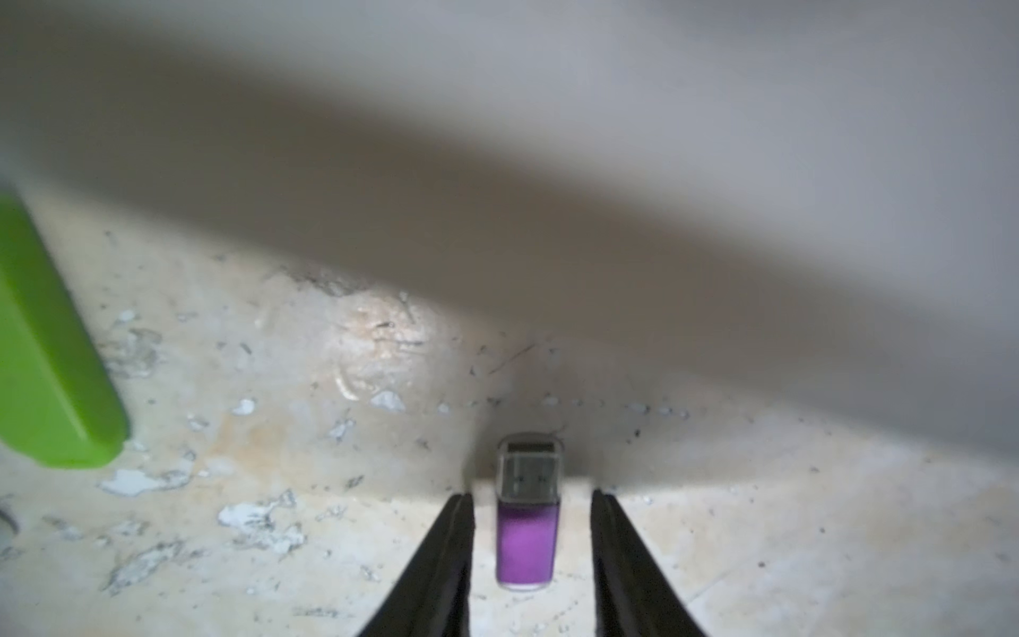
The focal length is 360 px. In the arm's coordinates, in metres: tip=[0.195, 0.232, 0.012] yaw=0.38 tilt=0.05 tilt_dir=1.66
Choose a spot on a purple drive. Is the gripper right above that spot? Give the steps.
Purple drive: pixel (528, 479)
Going straight down, the gripper lands at: (520, 516)
Gap right in the image ≈ 0.002 m
Gap up in the image ≈ 0.012 m
Image right, in the arm's axes = (cos(yaw), sin(yaw)) = (cos(0.38), sin(0.38)) = (0.929, 0.371)
Image up, in the arm's axes = (-sin(yaw), cos(yaw)) = (-0.371, 0.929)
Move = gap right × image right + gap up × image up = 0.002 × (0.929, 0.371) + 0.012 × (-0.371, 0.929) = (-0.003, 0.012) m
Goal = tip + move = (0.195, 0.232) + (-0.003, 0.012) = (0.192, 0.244) m
Length of the move = √((-0.003)² + 0.012²) = 0.012 m
Lined up (within 0.02 m)? 0.012 < 0.02, so yes
